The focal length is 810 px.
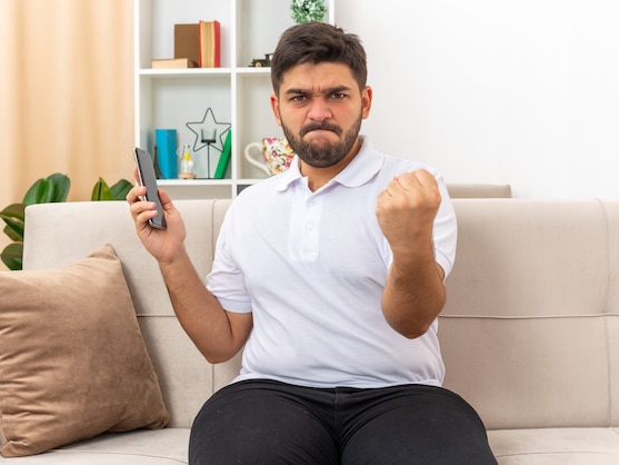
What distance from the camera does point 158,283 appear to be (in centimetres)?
175

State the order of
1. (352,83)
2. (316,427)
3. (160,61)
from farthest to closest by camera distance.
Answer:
(160,61), (352,83), (316,427)

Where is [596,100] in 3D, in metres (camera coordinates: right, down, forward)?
(1.25, -0.57, 3.49)

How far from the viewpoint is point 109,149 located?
3.80 meters

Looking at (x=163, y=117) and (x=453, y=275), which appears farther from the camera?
(x=163, y=117)

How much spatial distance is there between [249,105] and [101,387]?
7.62 feet

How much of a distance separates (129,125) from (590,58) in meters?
2.11

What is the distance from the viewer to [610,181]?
3414mm

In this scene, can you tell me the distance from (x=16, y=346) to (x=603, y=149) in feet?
8.99

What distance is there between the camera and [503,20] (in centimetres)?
360

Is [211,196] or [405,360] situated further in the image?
[211,196]

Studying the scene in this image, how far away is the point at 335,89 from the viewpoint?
1546mm

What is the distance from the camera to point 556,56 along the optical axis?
3.57 m

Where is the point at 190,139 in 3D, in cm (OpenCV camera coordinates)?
(-55, -43, 370)

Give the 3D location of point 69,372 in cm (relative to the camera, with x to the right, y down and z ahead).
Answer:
(-45, 26, 151)

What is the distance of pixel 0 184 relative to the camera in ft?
11.9

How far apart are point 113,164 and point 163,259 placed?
7.84ft

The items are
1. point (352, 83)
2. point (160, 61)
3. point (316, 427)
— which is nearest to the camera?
point (316, 427)

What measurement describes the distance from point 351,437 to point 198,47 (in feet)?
8.58

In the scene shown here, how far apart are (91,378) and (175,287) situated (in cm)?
23

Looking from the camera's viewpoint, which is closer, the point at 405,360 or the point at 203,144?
the point at 405,360

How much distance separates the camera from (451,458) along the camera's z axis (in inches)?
46.6

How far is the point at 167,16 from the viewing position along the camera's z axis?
372 centimetres
